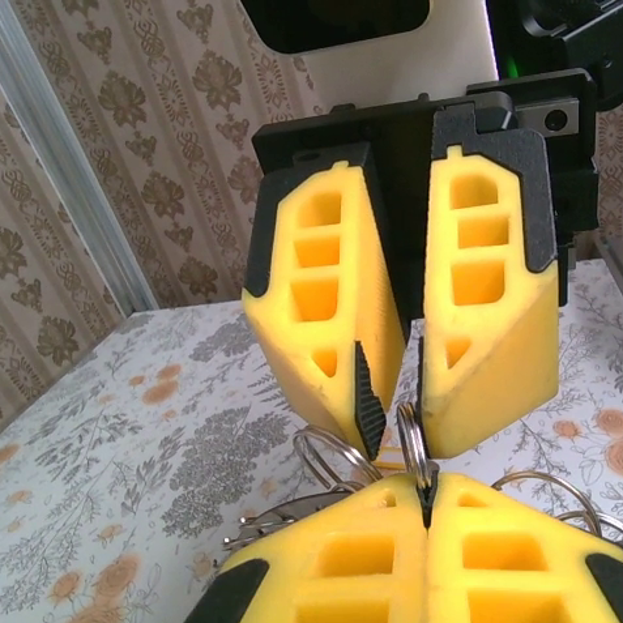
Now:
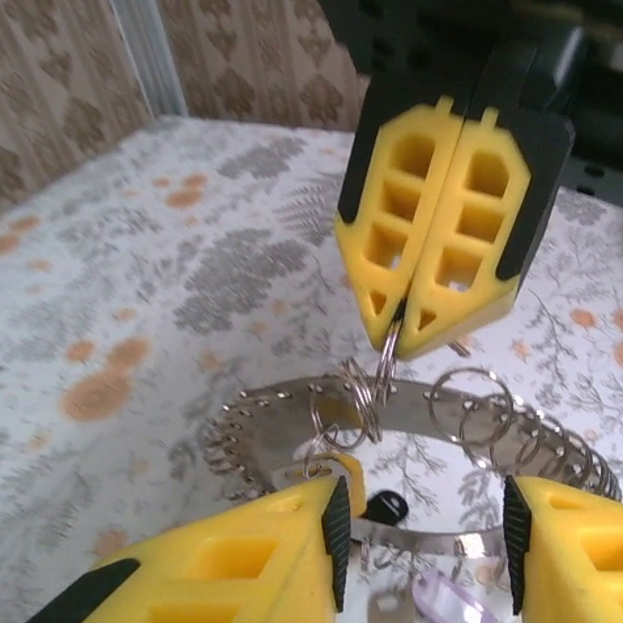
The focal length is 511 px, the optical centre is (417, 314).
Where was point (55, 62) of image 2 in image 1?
[26, 290]
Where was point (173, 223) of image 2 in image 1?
[152, 421]
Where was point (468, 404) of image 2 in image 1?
moved
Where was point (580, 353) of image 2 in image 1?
[572, 467]
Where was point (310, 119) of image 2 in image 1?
hidden
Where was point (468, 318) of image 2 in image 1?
moved
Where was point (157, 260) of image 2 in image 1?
[140, 464]
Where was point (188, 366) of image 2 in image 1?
[182, 576]
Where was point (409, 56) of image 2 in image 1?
moved
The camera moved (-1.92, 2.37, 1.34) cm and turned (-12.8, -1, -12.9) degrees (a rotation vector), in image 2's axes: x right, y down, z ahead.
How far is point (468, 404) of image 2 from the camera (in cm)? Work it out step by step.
Match in image 1: it moved, so can't triangulate
Depth ~ 13.7 cm
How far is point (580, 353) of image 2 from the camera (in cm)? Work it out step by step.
Match in image 1: (572, 467)
Lens distortion: small
Without the rotation = (572, 467) rotated by (12.8, 1, 12.9) degrees = (550, 380)
Parallax in x = 550 - 580 = -30 px
Pixels from centre = 550 - 417 = 133 px
Depth = (focal length * move right - pixels from centre * move ahead) / parallax = (511 * (-1.92) - 133 * 1.34) / (-30) = (-981.12 - 178.22) / (-30) = -1159.34 / (-30) = 38.6 cm
